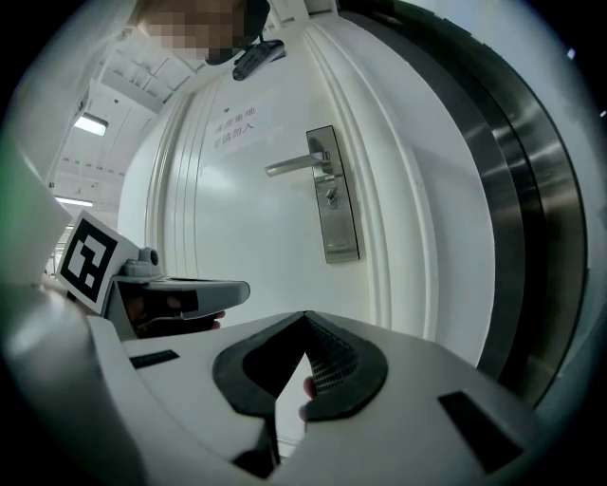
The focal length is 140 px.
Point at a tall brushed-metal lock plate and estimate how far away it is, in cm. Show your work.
Location: (337, 210)
Opposite edges: (316, 197), (348, 192)
Size in pixels = √((348 - 316)² + (197 - 192)²) = 32 px
Real size ≈ 7.1 cm
Depth = focal length · real size / size in pixels = 140 · 7.1 / 32 = 31.1 cm
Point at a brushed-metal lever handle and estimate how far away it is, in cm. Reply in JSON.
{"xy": [298, 163], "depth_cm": 25.8}
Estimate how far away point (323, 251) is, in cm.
30.1
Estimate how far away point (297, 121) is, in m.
0.340
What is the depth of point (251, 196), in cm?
36.7
